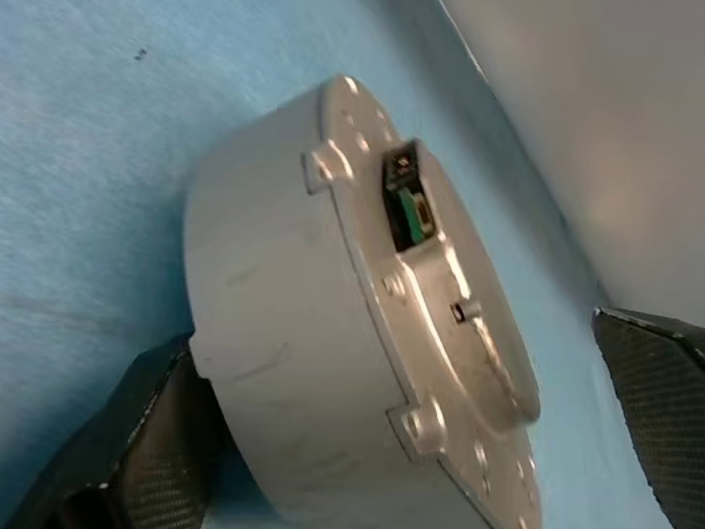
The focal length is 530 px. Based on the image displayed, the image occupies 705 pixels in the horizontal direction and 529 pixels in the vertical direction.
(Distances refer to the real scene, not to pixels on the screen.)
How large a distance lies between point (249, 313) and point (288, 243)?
0.012m

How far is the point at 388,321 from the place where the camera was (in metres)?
0.071

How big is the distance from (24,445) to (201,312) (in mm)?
32

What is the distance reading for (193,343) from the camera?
0.256 ft

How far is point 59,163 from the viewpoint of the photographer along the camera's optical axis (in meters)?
0.094

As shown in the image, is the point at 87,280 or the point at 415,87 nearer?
the point at 87,280

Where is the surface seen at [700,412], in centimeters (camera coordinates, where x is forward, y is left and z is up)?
(7.0, -4.8, -2.0)

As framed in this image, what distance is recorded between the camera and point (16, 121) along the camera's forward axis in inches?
3.57

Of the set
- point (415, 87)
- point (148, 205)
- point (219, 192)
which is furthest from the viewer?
point (415, 87)

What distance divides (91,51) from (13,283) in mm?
53

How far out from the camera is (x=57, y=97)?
0.322 feet

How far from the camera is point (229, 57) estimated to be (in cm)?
14.4

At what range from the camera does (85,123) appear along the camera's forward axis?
0.101m

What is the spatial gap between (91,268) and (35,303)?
0.011 meters

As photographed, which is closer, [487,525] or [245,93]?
[487,525]

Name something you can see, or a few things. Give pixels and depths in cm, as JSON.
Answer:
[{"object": "housing", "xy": [324, 379], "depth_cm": 7.4}]

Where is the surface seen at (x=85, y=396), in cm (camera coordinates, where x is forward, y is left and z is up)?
(8.5, 4.3, -2.2)

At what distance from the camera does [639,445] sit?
3.50 inches
